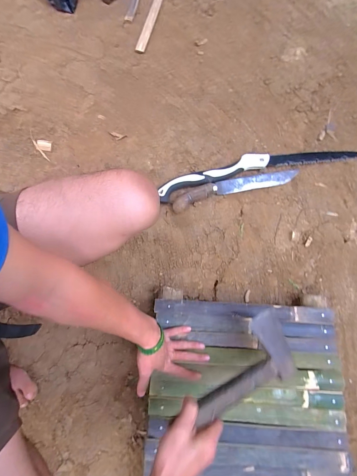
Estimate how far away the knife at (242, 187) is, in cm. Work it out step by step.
Edge pixels: (171, 203), (298, 170)
True span across the line of sight ≈ 35.4 cm
Span in the image = √((298 - 171)² + (203 - 170)²) = 131 px
Focal length ≈ 250 px
Distance = focal length · true span / span in the image = 250 · 35.4 / 131 = 67.6 cm
